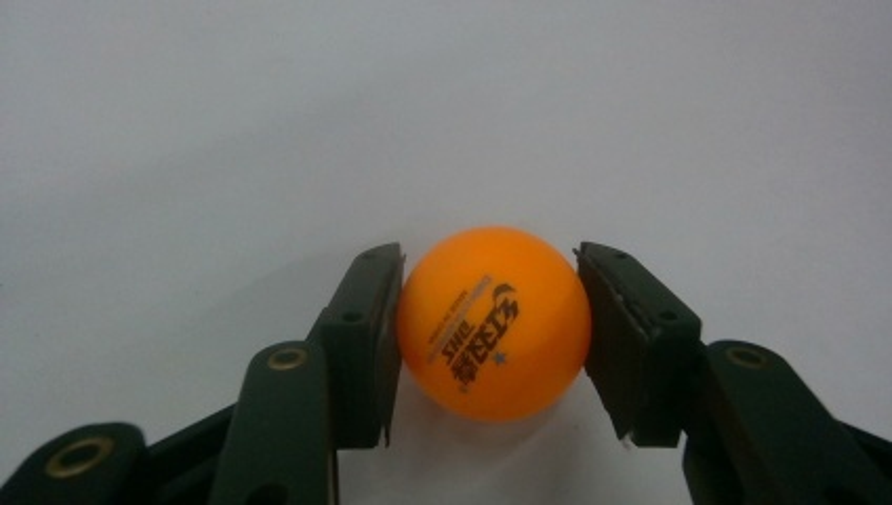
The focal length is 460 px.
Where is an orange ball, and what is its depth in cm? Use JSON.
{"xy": [493, 316], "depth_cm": 7.8}
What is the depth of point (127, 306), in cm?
11.1
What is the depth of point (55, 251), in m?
0.115
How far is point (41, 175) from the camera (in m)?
0.123
